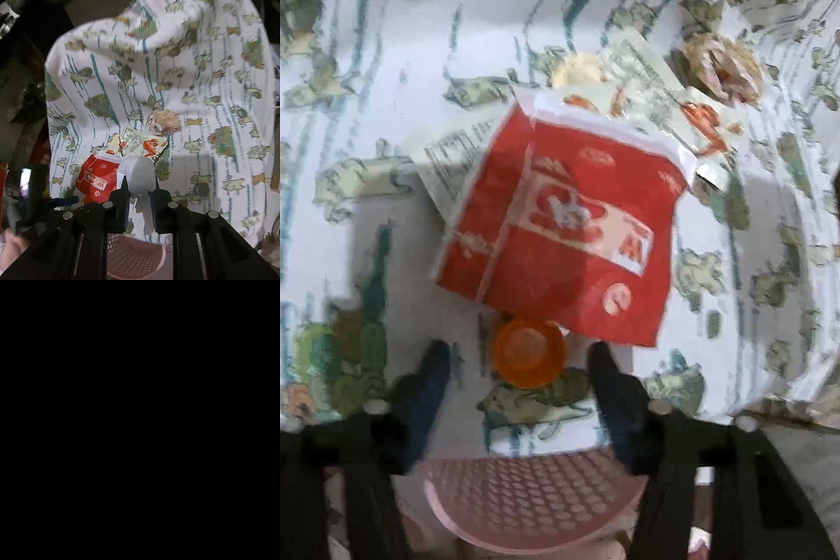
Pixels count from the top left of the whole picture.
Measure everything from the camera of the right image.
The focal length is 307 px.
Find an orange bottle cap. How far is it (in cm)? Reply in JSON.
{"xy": [529, 352], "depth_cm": 12.0}
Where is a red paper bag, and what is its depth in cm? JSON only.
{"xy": [563, 242], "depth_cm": 10.4}
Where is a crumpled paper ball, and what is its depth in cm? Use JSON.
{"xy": [720, 65], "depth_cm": 14.4}
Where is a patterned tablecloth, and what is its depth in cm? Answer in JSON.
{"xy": [432, 57], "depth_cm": 14.4}
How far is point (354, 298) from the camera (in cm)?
12.1
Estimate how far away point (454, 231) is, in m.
0.100
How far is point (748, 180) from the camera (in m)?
0.180
